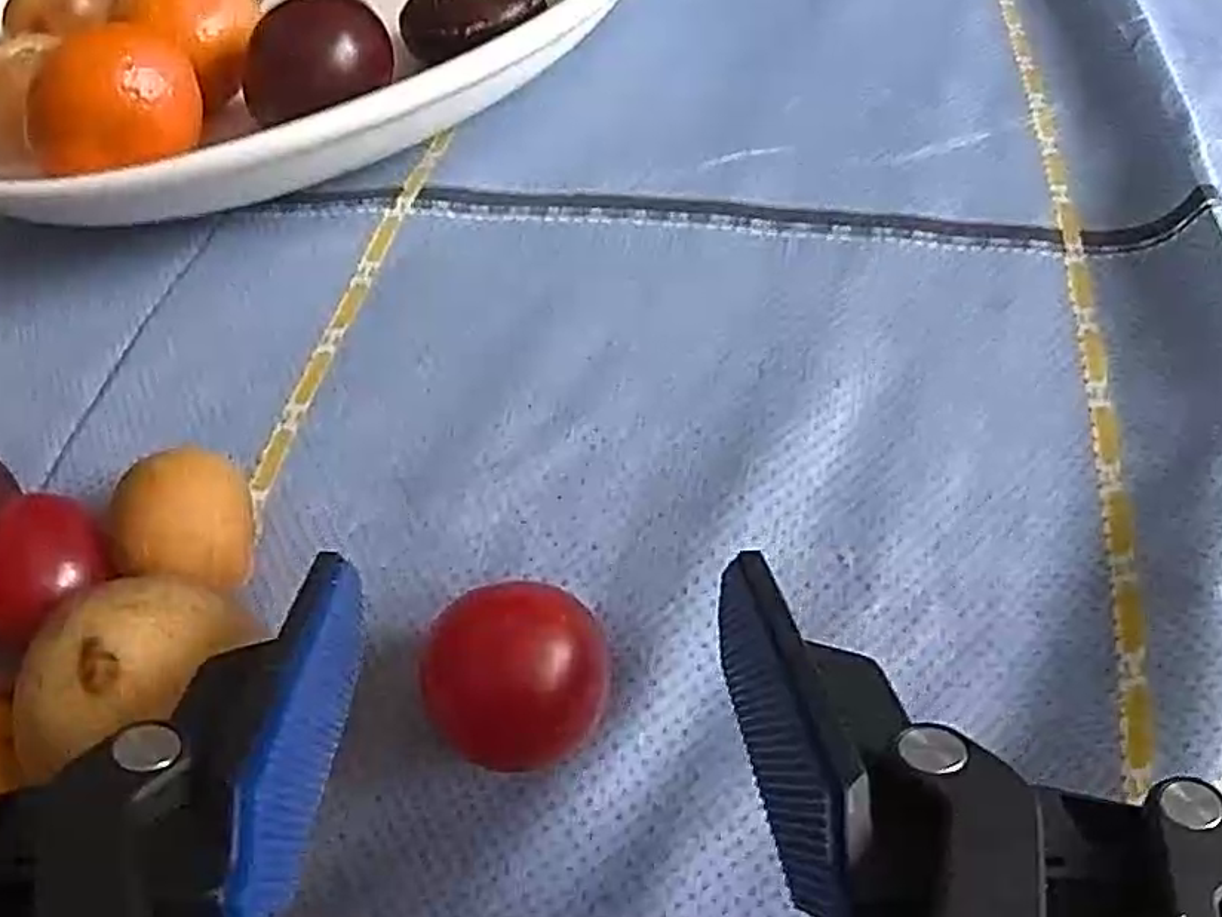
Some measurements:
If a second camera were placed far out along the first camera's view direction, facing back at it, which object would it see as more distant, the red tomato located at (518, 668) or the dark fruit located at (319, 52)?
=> the red tomato
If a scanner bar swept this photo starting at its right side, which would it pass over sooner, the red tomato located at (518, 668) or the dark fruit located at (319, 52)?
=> the red tomato
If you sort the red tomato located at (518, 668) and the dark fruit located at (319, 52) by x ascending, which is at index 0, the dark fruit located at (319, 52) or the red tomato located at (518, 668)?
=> the dark fruit
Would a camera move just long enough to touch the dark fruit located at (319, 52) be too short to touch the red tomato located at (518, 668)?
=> no
